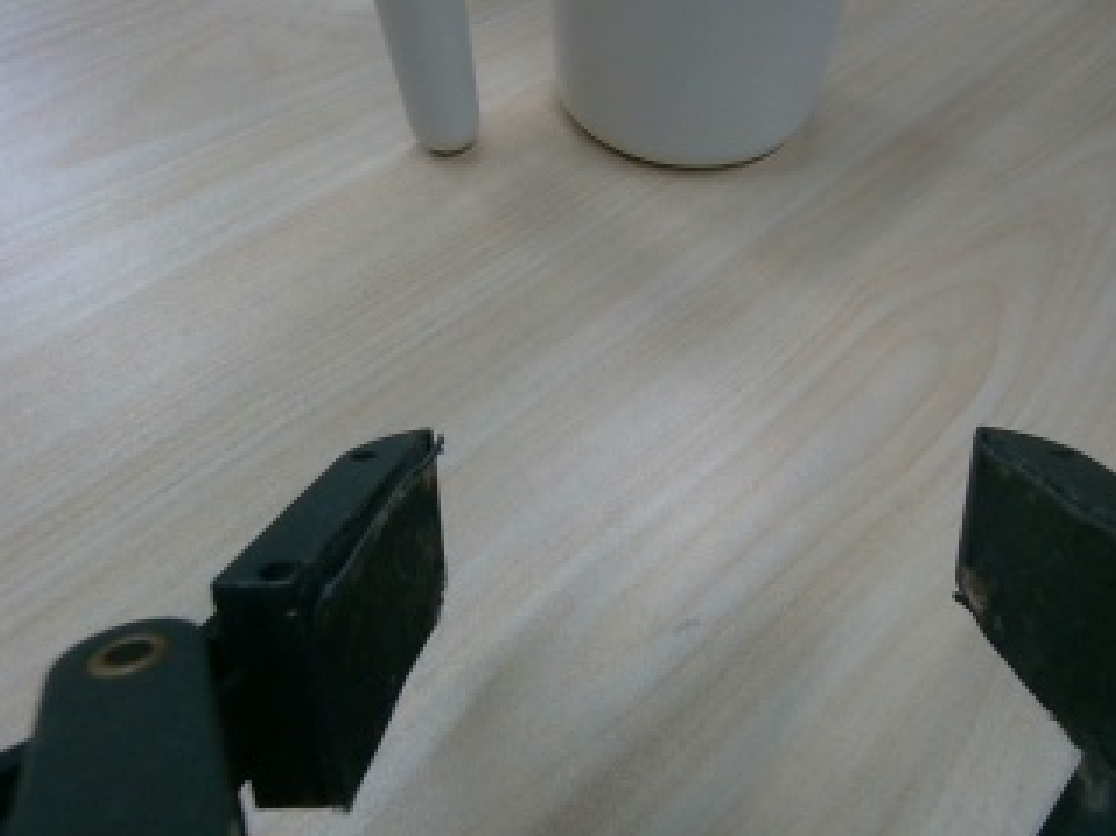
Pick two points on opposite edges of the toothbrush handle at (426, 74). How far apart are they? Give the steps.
True size ~ 1.7 cm
Edges: (398, 82), (470, 64)
Apparent size = sqrt((470 - 398)**2 + (82 - 64)**2) = 74 px
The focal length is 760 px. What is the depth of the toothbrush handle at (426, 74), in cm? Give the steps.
Distance = focal length * true size / apparent size = 760 * 1.7 / 74 = 17.5 cm
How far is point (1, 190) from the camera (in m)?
0.18
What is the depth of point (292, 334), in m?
0.16
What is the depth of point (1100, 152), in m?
0.21
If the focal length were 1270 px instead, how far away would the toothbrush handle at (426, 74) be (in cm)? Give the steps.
Distance = focal length * true size / apparent size = 1270 * 1.7 / 74 = 29.2 cm
